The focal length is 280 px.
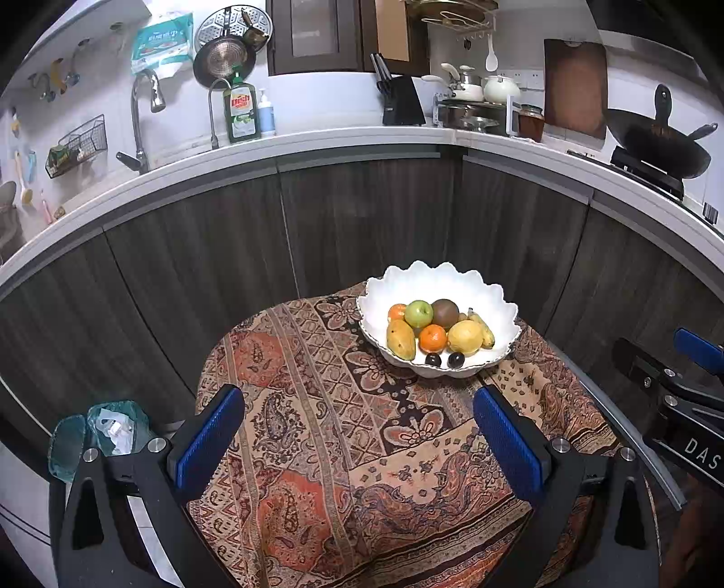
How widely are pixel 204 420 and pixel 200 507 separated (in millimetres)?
299

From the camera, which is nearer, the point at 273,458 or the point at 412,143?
the point at 273,458

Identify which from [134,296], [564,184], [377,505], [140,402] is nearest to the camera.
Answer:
[377,505]

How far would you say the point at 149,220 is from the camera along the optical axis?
419 mm

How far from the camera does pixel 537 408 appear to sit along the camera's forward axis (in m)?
0.342

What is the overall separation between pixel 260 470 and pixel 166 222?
0.480 m

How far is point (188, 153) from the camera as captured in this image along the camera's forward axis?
2.478 feet

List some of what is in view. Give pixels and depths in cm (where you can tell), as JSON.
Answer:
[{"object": "small banana", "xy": [487, 331], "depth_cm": 43.9}, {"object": "sink tap", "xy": [137, 122]}, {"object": "kiwi", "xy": [445, 313], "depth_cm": 46.4}, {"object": "patterned cloth", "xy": [326, 443], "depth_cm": 33.6}, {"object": "bag", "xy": [100, 434]}, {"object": "mango", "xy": [401, 339], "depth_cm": 43.1}]

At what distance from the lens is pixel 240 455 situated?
31.5 centimetres

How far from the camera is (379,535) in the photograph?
0.233 metres

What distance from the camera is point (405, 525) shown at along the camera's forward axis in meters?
0.243

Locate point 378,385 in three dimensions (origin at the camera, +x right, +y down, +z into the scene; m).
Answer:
(0.029, 0.120, 0.416)

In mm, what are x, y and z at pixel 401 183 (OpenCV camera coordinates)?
(100, -293, 611)

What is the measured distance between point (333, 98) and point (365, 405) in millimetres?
1074

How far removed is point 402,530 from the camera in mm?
237

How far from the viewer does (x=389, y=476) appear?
0.976 ft

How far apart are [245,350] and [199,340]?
0.245 meters

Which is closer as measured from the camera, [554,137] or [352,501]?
[352,501]
